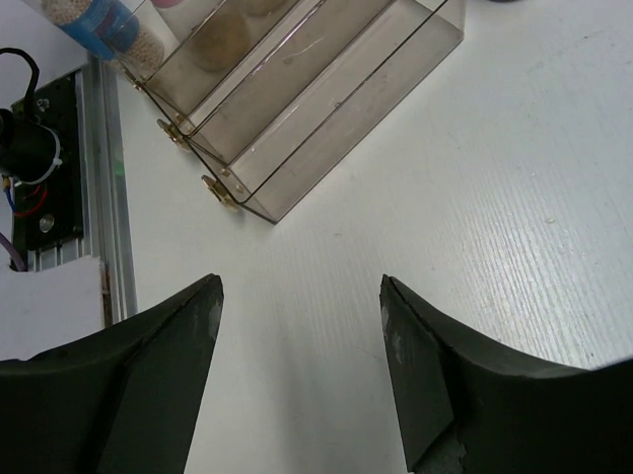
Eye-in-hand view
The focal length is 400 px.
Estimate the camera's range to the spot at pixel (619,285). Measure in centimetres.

25.1 centimetres

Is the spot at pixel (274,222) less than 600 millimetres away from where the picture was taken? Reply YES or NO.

YES

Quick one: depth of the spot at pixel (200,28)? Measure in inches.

13.5 inches

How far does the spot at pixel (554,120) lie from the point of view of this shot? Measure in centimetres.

28.7 centimetres

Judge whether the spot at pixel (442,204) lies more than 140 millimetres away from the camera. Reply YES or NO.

YES

